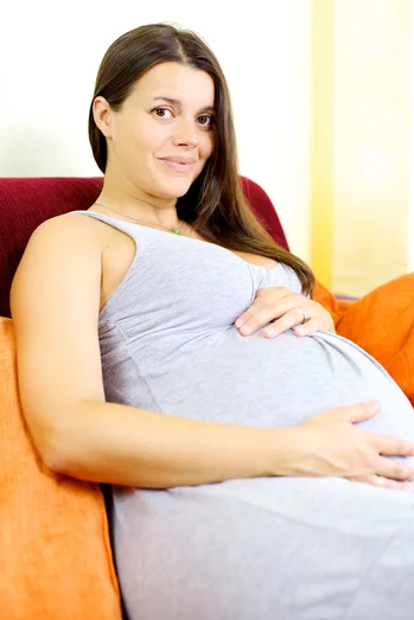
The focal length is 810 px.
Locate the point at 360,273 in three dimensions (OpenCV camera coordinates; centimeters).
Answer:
(54, -13, 286)

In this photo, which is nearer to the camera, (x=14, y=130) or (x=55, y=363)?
(x=55, y=363)

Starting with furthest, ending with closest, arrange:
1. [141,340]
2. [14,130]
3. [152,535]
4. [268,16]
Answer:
[268,16] → [14,130] → [141,340] → [152,535]

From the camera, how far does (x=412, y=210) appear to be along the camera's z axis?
2774mm

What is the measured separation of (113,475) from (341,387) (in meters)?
0.37

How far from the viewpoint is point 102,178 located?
163 centimetres

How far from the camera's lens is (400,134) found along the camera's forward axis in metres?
2.73

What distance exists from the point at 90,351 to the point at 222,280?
30 centimetres

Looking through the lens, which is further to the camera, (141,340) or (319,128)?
(319,128)

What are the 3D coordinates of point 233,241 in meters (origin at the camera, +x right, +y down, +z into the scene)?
(0.05, -0.14, 1.60)

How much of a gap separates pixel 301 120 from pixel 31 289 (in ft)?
6.15

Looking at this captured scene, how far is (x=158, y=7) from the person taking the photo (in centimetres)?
203

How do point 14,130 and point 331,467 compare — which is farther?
point 14,130

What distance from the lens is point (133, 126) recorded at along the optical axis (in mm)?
1408

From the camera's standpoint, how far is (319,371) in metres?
1.21

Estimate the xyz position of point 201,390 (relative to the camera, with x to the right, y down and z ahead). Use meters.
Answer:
(-0.01, 0.11, 1.15)

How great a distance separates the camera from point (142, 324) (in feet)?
4.07

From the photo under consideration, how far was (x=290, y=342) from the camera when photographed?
50.1 inches

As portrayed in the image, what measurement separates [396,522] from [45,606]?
1.29 feet

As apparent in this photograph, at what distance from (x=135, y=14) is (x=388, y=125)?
3.70ft

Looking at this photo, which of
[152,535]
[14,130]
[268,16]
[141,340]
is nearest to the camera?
[152,535]

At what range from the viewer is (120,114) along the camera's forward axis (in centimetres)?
143

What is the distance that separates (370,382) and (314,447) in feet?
0.80
